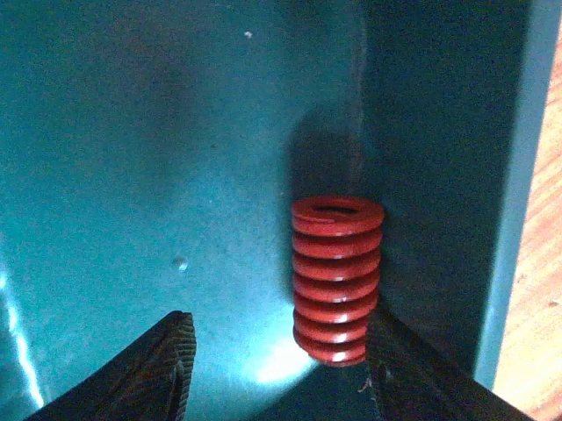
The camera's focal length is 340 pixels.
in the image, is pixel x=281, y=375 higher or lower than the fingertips Lower.
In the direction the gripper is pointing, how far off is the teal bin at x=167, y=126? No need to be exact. 5 cm.
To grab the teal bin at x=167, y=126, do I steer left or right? Left.
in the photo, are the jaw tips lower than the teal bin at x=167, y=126 Yes.
